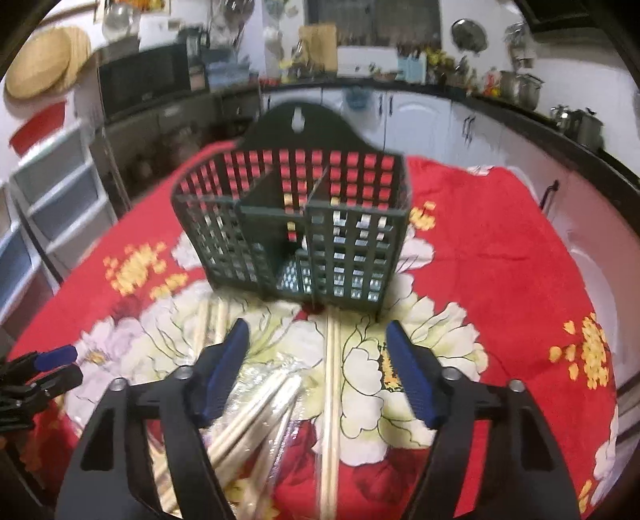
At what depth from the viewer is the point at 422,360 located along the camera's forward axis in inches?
3.29

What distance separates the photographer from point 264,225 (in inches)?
7.42

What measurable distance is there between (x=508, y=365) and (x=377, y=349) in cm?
12.0

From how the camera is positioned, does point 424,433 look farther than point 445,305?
No

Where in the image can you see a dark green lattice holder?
(291,228)

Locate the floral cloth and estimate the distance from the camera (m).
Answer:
(499,259), 0.231 m

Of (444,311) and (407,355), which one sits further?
(444,311)

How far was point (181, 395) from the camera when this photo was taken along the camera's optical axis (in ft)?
0.202

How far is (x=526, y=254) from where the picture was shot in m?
0.231

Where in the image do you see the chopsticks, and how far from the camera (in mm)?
(257, 404), 151 mm

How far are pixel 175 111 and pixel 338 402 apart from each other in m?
1.718

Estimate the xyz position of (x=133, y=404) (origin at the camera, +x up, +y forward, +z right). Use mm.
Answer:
(-47, 54, -62)

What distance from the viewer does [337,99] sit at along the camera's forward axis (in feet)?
4.309

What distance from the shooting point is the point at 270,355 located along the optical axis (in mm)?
180

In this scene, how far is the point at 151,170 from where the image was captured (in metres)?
0.987

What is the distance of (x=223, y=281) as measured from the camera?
234mm

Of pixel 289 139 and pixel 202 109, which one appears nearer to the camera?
pixel 289 139

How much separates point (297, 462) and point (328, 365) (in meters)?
0.078

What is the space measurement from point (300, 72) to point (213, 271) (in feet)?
6.815

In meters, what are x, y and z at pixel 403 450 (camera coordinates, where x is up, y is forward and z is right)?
(-0.124, 0.120, 0.057)
